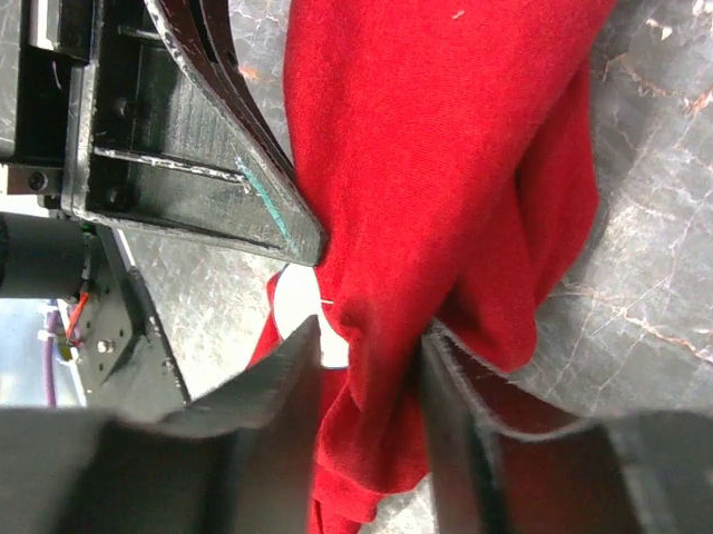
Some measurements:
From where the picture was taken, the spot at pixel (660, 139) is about one hundred forty-two millimetres away.
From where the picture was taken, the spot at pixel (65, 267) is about three hundred fifty-eight millimetres away.
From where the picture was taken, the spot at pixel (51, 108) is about one hundred fifty-six millimetres away.
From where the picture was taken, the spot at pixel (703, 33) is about one hundred thirty-seven millimetres away.
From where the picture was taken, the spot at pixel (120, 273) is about three hundred fifty-nine millimetres away.
